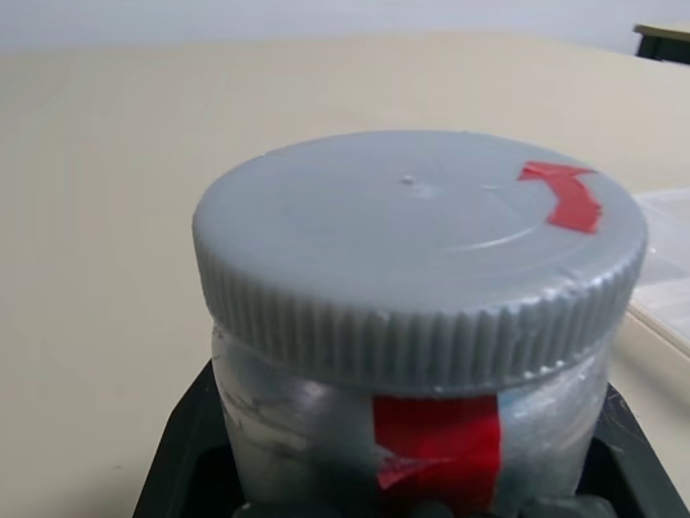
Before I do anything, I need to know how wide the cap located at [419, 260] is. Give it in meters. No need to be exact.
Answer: 0.05
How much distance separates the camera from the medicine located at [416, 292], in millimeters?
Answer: 55
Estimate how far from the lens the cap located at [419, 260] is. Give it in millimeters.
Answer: 59
